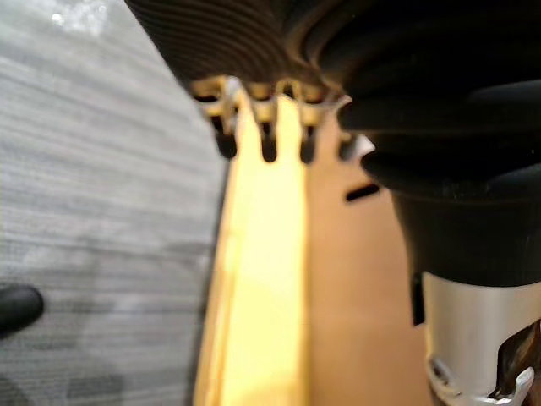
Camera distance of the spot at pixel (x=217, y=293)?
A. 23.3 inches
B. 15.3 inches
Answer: B.
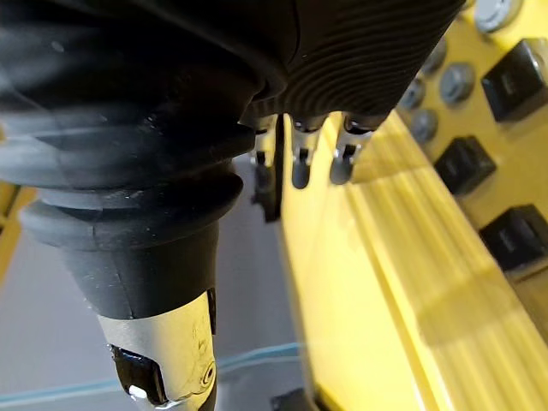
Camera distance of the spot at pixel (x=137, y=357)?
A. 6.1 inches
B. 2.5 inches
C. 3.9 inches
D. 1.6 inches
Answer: B.
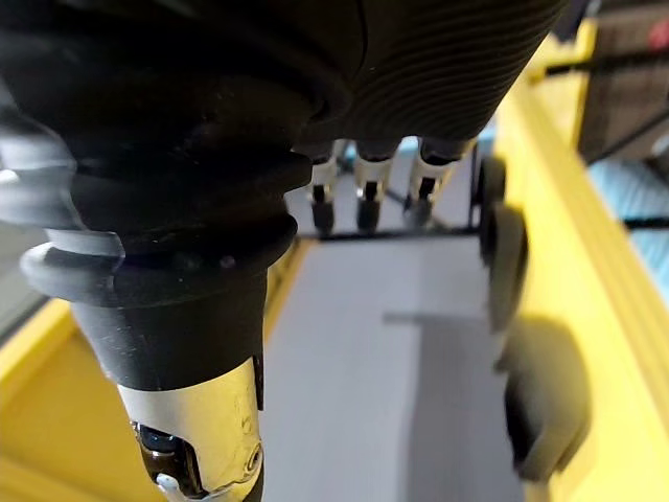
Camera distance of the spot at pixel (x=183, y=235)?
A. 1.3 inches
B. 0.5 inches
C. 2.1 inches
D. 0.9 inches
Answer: C.
